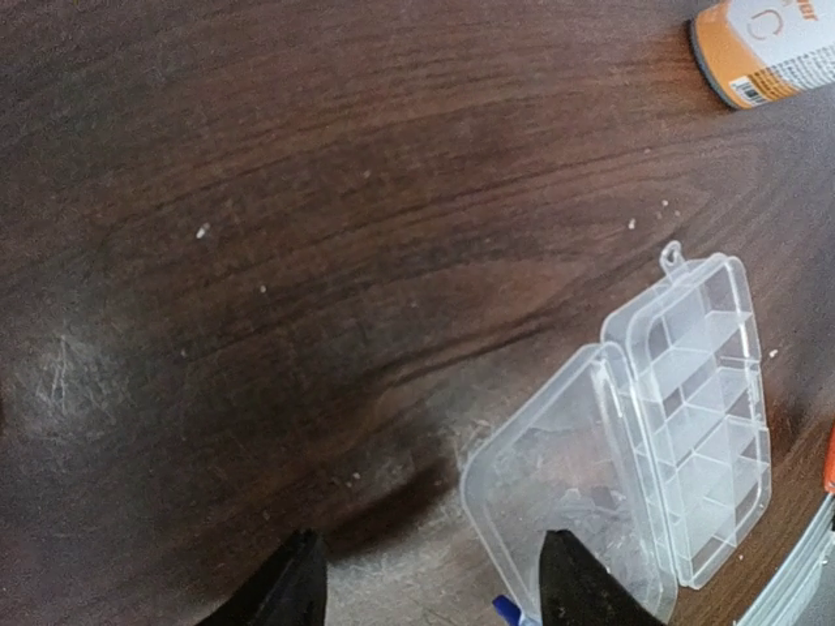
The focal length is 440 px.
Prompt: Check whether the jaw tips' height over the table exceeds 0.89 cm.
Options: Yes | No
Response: Yes

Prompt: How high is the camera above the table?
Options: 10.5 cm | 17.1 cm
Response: 10.5 cm

